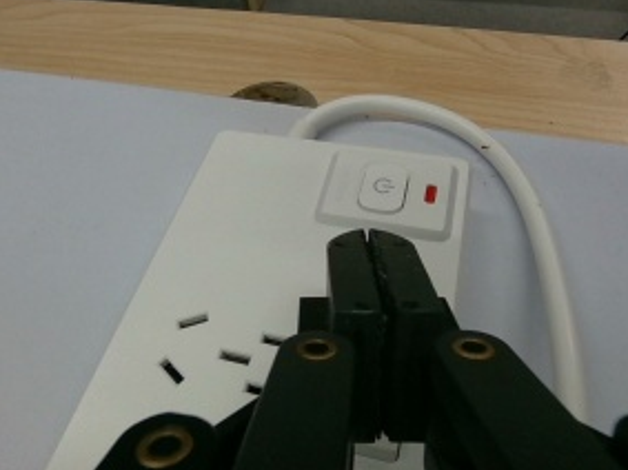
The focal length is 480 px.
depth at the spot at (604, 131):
211 millimetres
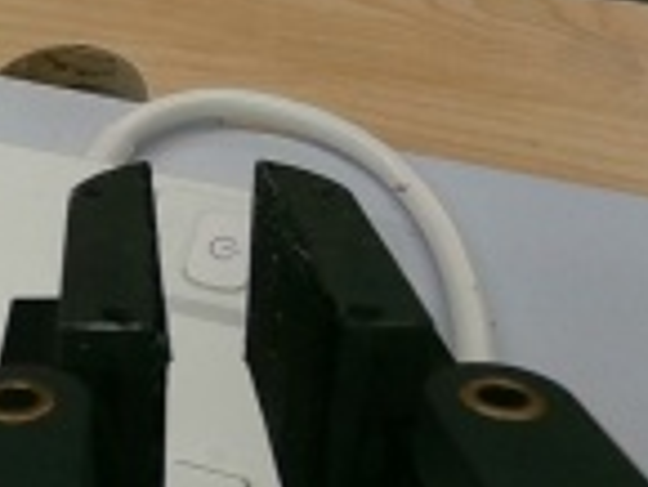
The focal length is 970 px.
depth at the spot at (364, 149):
237 millimetres
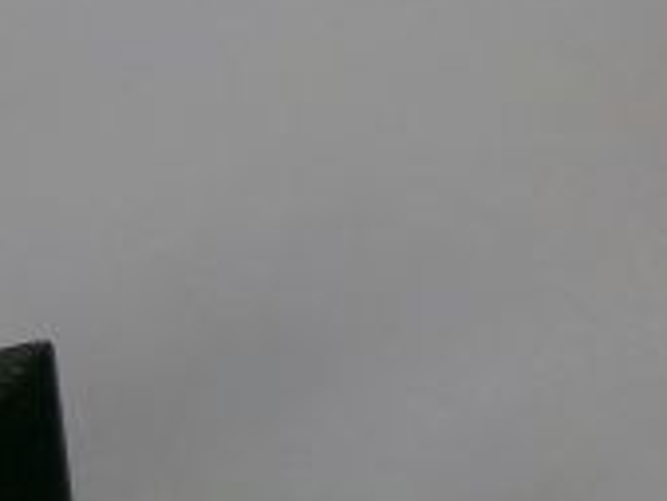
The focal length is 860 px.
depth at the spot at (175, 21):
294 millimetres
